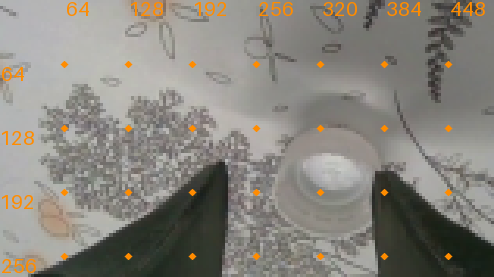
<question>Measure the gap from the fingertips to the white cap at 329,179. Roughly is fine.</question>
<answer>21 millimeters</answer>
